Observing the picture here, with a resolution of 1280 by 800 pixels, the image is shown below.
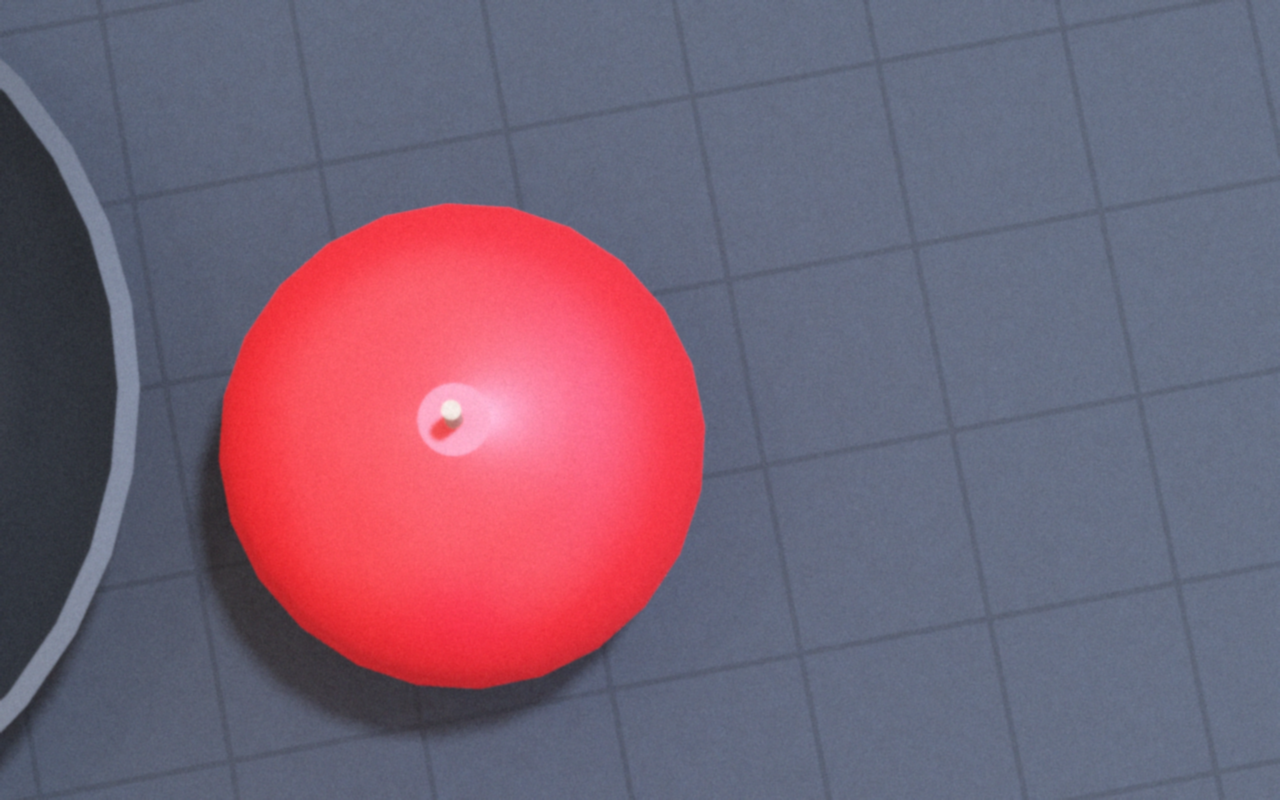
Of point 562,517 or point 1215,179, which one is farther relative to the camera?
point 1215,179

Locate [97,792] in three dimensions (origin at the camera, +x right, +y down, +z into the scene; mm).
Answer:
(-79, 57, 540)

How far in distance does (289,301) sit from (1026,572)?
11.9cm

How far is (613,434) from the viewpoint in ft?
1.609

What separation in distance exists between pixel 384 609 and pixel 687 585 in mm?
66

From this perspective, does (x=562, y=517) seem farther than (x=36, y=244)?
No

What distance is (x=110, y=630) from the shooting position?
1.781 ft

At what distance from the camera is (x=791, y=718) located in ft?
1.778

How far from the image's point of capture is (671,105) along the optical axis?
55.3cm

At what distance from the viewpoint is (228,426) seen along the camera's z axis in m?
0.505

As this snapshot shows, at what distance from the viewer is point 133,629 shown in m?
0.543

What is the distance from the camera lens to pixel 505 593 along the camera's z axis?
0.490 meters

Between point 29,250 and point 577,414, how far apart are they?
0.092 meters

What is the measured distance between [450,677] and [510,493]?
0.033 m

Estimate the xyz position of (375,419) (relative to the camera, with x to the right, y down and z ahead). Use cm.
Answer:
(-3.5, 0.3, 48.6)

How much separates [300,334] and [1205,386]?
0.139 m

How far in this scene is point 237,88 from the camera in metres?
0.553

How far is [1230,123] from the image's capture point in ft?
1.816

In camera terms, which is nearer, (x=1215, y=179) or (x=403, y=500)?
(x=403, y=500)

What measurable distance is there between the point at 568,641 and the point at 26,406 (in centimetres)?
9.1

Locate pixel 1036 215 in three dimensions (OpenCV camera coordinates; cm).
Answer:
(5.9, -2.7, 55.2)
